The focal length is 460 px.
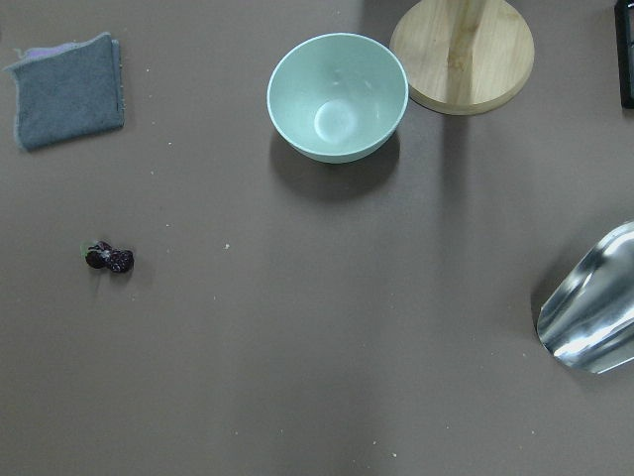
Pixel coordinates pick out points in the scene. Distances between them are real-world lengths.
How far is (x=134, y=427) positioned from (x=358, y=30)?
47.3cm

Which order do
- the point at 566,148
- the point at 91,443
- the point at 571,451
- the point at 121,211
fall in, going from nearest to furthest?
the point at 571,451
the point at 91,443
the point at 566,148
the point at 121,211

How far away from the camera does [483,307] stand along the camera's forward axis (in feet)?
1.379

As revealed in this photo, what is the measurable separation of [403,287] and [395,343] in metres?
0.053

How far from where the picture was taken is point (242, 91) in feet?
1.681

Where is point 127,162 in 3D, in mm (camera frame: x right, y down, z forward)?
(-209, -82, 502)

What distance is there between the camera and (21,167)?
51.6cm

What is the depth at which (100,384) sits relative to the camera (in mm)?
438

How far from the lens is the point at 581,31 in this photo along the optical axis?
1.604 ft

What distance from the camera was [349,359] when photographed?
0.420 metres

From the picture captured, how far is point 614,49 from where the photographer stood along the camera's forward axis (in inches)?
18.86

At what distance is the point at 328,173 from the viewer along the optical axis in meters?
0.474

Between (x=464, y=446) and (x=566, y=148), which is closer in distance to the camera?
(x=464, y=446)

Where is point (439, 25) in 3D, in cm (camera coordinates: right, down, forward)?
(13.1, -22.8, 49.5)

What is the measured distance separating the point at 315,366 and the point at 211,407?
0.337ft

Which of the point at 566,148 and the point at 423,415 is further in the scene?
the point at 566,148

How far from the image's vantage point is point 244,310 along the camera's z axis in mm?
443

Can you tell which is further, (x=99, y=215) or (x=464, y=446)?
(x=99, y=215)

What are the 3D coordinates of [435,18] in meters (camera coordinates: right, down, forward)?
(0.127, -0.237, 0.498)

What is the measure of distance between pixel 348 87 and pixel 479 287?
241 millimetres

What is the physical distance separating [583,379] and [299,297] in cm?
26.0

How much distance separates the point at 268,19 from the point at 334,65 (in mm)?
125

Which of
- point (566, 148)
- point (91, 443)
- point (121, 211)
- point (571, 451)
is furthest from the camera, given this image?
point (121, 211)
